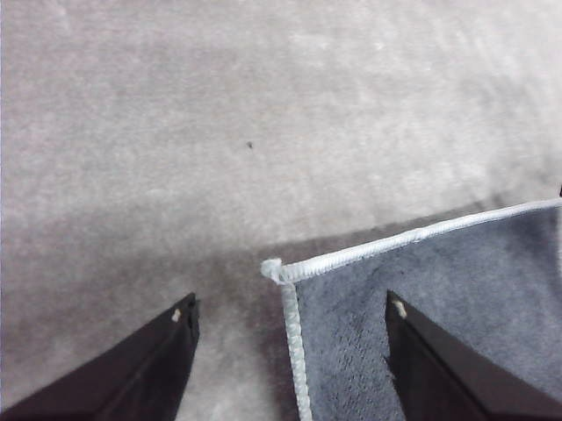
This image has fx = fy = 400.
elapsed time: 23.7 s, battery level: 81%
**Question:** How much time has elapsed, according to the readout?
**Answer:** 23.7 s

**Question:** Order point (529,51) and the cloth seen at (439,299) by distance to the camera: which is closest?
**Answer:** The cloth seen at (439,299)

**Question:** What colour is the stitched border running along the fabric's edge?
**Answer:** The border is white or off-white.

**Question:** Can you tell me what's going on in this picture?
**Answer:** Two dark gripper fingers are positioned over the corner of a grey cloth with a pale edge, which lies on a plain greyish-brown surface.

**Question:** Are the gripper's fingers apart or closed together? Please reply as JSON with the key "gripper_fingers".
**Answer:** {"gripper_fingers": "apart"}

